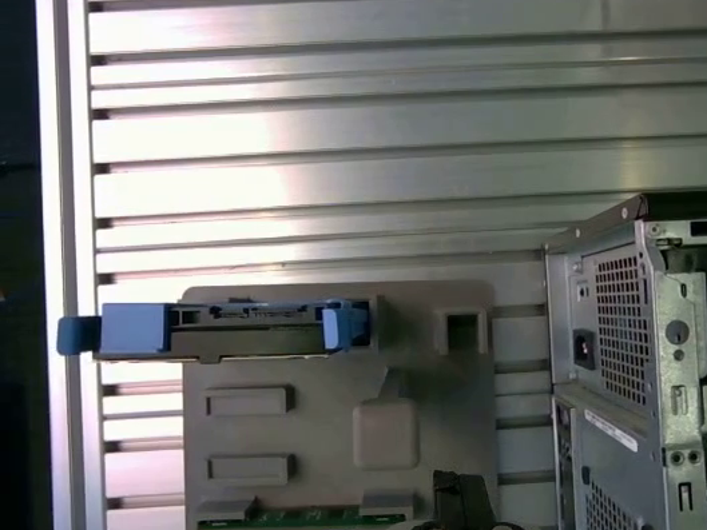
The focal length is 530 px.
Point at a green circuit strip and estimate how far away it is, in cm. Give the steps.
Location: (301, 517)
Opposite edges: (227, 519), (402, 515)
Size in pixels = √((402 − 227)² + (519 − 515)²) = 175 px
Actual size ≈ 11.4 cm
Depth = focal length × actual size / size in pixels = 530 × 11.4 / 175 = 34.5 cm
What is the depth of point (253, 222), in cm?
37.9
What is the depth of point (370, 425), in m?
0.23
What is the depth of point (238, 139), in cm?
38.1
